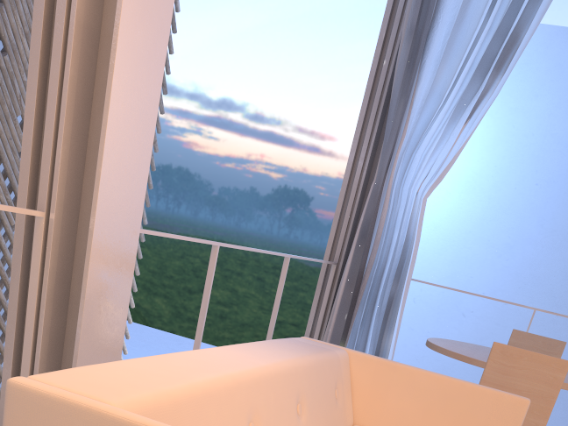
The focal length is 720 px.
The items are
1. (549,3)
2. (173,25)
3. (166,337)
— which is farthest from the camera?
(166,337)

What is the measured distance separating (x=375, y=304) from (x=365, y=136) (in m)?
0.59

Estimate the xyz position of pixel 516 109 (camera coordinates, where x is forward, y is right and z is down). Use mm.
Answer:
(9042, 2441, -954)

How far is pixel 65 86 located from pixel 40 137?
9 centimetres

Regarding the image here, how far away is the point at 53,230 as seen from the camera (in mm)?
1306

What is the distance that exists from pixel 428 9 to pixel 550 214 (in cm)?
637

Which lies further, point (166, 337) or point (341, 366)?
point (166, 337)

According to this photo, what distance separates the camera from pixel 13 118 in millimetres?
3763

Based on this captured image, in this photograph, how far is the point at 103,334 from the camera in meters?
1.34

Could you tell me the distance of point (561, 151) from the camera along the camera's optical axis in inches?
348

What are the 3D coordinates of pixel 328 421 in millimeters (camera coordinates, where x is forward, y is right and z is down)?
(1367, 91, 366)

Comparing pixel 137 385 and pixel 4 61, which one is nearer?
pixel 137 385

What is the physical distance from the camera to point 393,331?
2955 millimetres

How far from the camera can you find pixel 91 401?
690mm

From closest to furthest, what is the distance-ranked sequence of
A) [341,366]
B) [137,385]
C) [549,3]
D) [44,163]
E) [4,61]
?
[137,385] → [44,163] → [341,366] → [549,3] → [4,61]

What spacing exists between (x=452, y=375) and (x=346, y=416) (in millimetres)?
7766

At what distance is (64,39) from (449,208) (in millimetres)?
8135

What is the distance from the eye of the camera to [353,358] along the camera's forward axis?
157 centimetres

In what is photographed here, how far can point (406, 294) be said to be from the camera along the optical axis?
2982 millimetres

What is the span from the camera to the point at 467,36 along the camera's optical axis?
2.99 meters

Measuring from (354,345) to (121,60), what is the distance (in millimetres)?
1955

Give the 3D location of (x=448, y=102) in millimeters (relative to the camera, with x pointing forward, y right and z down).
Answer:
(3043, 579, -348)

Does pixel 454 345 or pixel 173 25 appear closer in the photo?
pixel 454 345
